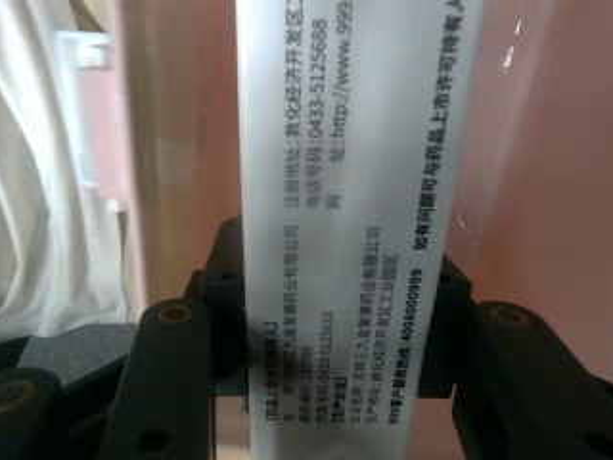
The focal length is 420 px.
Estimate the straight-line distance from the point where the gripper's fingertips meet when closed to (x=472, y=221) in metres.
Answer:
0.158

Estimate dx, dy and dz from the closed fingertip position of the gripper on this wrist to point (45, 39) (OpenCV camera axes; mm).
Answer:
(-143, -111, 103)

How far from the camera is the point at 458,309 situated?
0.079 metres

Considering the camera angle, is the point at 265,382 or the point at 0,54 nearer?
the point at 265,382

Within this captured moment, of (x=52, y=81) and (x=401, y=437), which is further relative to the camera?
(x=52, y=81)

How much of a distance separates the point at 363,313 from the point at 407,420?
2.7cm

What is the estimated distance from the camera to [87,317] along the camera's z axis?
340 millimetres

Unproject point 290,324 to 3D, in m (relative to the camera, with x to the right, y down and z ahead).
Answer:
(-0.003, 0.017, 0.074)

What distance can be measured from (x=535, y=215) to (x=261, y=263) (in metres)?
0.196

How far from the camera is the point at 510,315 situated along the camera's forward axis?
77 millimetres

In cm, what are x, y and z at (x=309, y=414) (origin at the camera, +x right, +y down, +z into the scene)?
(0.0, 3.7, 8.3)

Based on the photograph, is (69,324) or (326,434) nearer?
(326,434)

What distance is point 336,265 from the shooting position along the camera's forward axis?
0.070m

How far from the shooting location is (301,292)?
0.235ft

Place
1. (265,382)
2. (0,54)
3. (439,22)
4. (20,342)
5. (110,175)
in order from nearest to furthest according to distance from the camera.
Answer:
(439,22)
(265,382)
(110,175)
(0,54)
(20,342)

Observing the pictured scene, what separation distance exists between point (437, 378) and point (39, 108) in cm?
25.5

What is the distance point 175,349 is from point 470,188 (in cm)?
20.5

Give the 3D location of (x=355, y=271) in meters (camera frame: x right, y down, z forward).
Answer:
(0.008, 0.007, 0.070)

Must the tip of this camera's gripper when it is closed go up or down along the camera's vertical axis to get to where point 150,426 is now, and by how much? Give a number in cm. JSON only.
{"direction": "down", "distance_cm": 1.7}

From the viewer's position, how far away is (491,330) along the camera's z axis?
0.072 metres

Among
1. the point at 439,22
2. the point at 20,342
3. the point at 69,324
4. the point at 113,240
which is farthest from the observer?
the point at 20,342

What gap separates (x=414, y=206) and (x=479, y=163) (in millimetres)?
180

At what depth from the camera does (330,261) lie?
0.227ft

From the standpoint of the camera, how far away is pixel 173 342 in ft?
0.212

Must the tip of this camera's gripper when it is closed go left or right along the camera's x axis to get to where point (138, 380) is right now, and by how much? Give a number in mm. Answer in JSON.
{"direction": "left", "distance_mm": 24}

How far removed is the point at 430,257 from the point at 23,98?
25.4 centimetres

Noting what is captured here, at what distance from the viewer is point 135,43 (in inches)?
3.76
